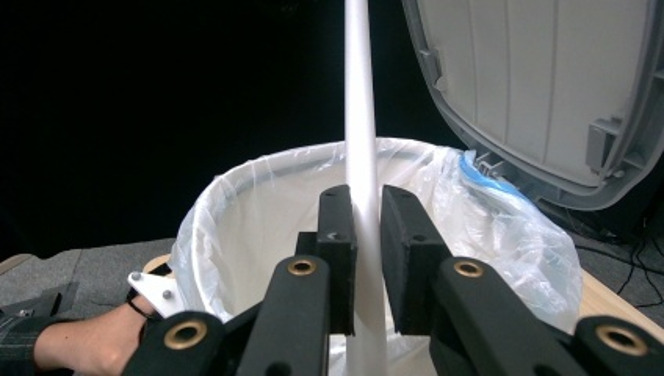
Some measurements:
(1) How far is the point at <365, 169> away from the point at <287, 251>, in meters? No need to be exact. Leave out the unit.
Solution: 0.21
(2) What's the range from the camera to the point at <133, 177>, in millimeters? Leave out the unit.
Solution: 1060
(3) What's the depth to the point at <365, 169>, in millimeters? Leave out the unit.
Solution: 119
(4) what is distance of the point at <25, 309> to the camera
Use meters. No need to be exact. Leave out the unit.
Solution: 1.16
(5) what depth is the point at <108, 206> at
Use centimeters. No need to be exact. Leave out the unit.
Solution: 109
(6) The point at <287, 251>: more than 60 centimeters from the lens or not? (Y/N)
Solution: N.
